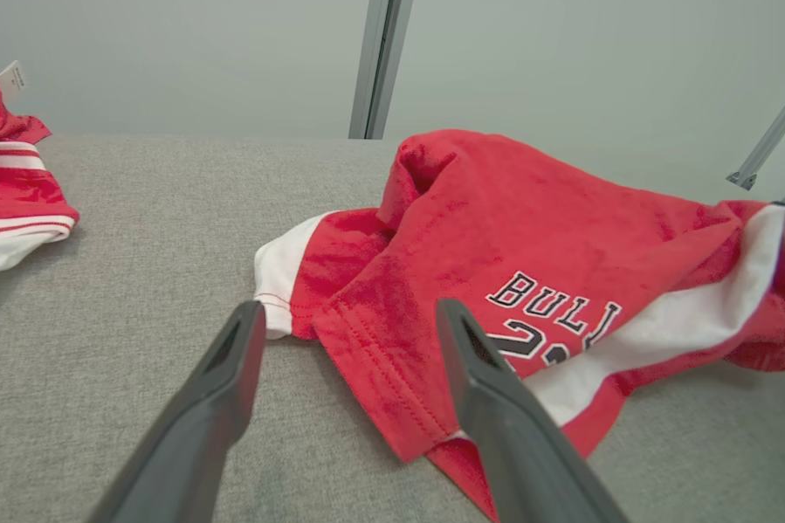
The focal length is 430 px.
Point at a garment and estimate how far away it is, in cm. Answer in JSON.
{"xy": [544, 237], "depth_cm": 19.8}
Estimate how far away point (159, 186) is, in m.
0.274
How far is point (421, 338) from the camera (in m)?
0.154
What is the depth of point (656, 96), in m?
0.829
